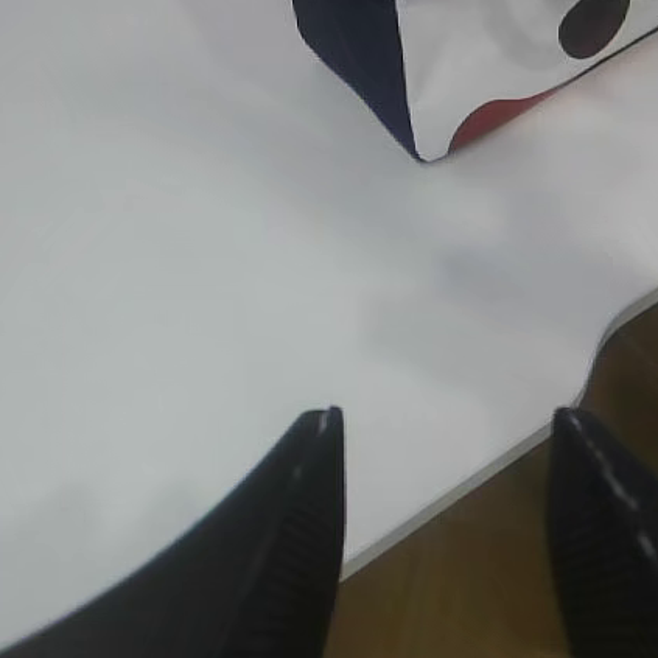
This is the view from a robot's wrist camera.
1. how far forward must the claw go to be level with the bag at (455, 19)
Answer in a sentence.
In the gripper's forward direction, the gap from the tips to the bag at (455, 19) measures 0.285 metres.
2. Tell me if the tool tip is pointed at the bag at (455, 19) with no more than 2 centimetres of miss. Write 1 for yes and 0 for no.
0
